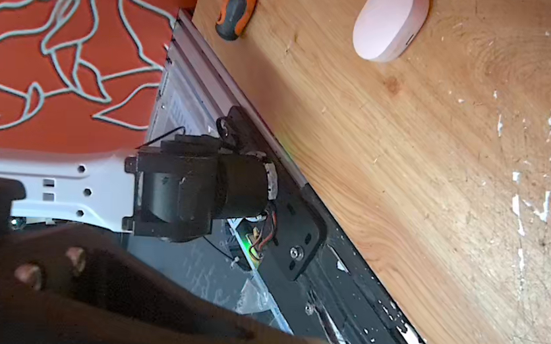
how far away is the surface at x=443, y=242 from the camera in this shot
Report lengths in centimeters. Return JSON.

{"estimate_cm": 31.3}

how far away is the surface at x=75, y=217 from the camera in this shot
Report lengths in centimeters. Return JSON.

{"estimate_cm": 36.8}

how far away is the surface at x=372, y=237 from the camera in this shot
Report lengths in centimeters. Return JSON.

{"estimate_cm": 36.3}

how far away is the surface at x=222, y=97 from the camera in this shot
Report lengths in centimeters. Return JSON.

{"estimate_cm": 54.9}

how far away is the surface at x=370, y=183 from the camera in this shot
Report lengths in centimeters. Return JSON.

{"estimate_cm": 36.7}

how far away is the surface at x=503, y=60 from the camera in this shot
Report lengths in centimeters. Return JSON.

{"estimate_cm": 28.6}

